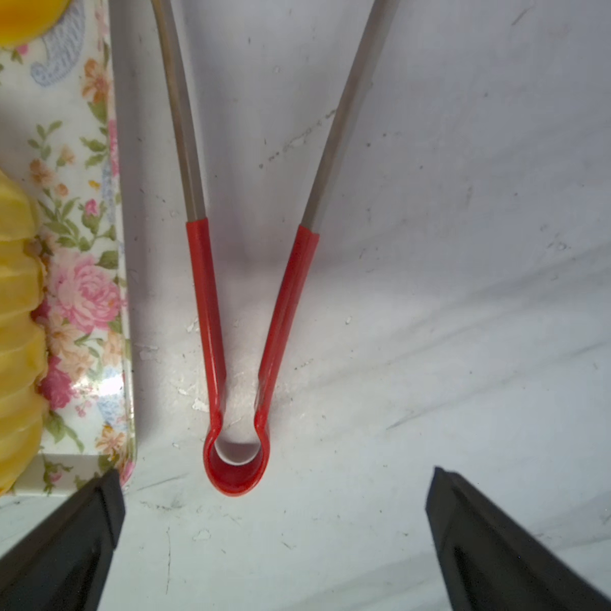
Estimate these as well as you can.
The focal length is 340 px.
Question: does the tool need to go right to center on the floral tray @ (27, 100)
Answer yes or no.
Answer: No

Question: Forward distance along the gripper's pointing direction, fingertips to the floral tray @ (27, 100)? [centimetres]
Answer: Around 9.3cm forward.

